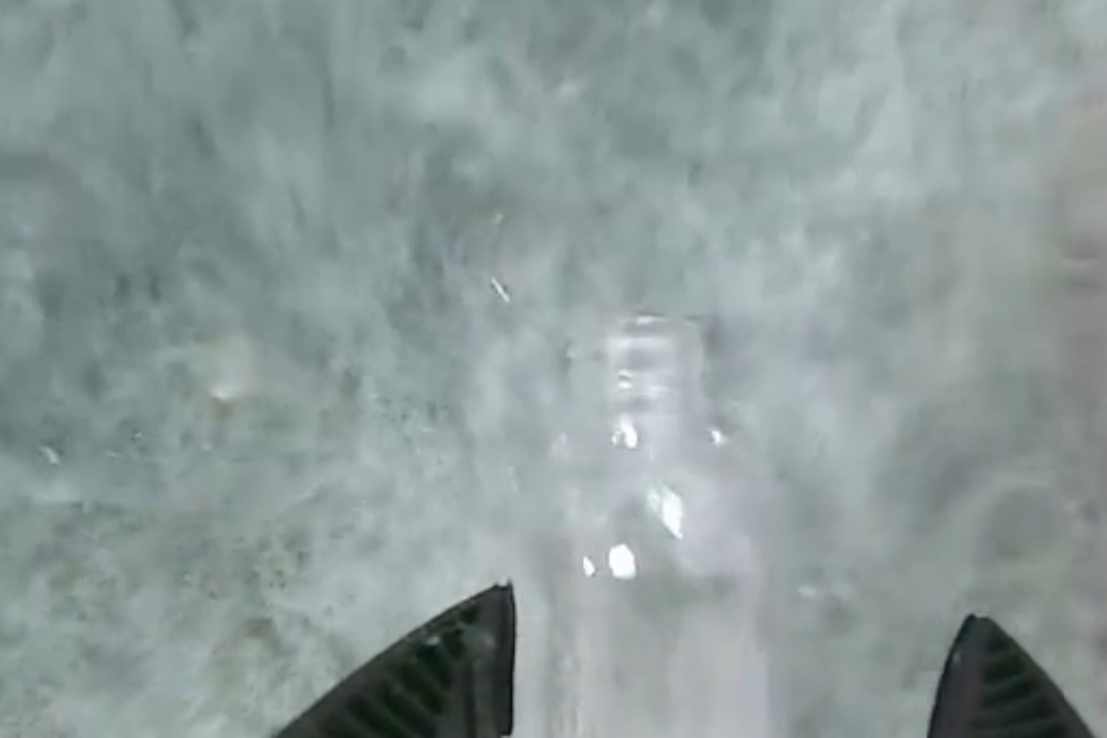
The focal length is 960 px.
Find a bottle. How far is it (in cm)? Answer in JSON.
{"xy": [661, 717], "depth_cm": 17.5}
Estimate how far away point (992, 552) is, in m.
0.175
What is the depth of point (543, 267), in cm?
15.3
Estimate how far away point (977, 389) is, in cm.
16.8
